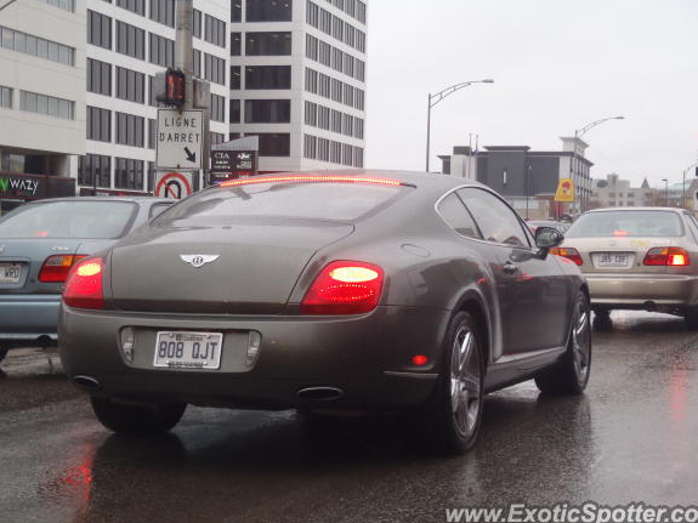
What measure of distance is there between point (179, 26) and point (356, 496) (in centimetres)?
1320

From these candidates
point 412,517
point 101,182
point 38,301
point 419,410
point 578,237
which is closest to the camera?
point 412,517

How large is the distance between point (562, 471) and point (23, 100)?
2286 inches

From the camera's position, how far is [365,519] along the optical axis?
14.1ft

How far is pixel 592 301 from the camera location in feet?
42.3

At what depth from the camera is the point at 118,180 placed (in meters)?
72.0

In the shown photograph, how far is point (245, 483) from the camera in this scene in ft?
16.0

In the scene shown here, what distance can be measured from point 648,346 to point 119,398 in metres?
7.35

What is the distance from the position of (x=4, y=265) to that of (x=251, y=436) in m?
3.44

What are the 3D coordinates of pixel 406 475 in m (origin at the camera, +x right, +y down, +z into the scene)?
(0.26, 0.99, 5.10)

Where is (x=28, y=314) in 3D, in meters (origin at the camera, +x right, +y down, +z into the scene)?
(-2.43, 0.41, 8.36)

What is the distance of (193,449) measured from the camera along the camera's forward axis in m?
5.64

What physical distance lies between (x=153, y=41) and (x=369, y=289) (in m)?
73.1

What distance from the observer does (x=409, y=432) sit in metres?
5.45

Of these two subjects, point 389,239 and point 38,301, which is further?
point 38,301

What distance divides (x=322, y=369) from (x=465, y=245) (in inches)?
55.3

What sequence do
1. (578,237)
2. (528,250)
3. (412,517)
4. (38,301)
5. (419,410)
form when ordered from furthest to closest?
(578,237) > (38,301) > (528,250) > (419,410) > (412,517)

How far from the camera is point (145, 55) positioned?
74.1 m

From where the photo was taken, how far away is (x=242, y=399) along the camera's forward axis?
4987 mm

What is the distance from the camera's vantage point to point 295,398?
4.94 metres

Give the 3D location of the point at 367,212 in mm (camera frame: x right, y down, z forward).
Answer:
(93, -247, 5600)

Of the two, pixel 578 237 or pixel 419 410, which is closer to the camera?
pixel 419 410

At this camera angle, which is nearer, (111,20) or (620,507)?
(620,507)
